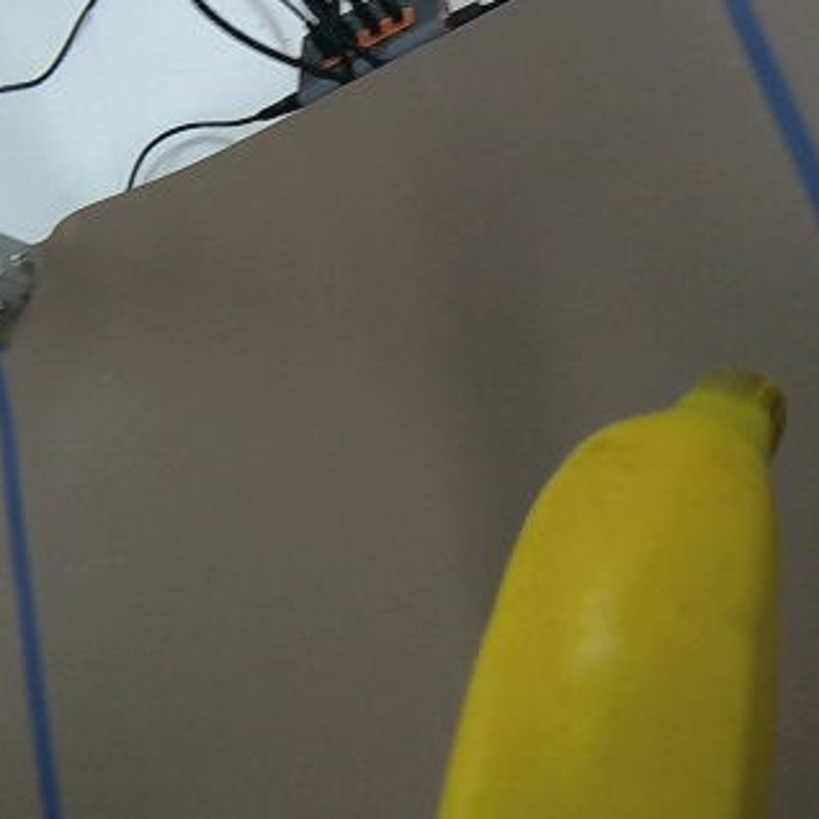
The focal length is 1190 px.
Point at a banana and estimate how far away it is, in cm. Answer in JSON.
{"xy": [619, 714], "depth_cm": 13.1}
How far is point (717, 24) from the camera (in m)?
0.48
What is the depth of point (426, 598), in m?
0.46
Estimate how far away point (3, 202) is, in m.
0.79
